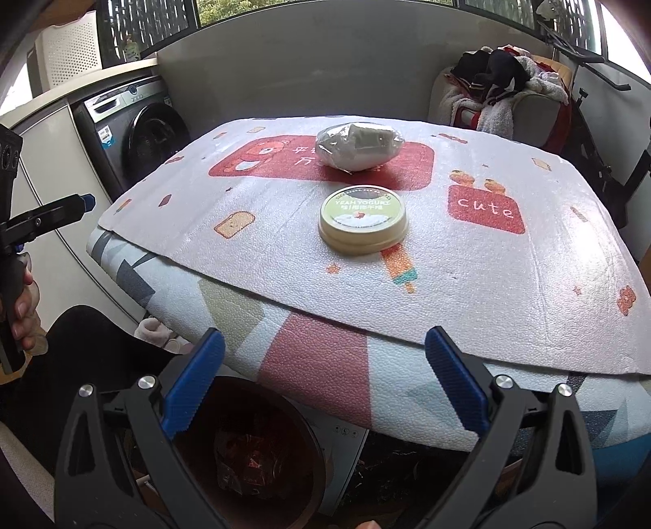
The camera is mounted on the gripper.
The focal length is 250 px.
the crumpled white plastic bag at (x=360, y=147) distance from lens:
10.8 inches
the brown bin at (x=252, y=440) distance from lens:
13.3 inches
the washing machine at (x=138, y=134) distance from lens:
27.3 inches
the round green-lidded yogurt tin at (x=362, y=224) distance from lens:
8.3 inches
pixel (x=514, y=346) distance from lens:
5.1 inches
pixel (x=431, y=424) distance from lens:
4.6 inches
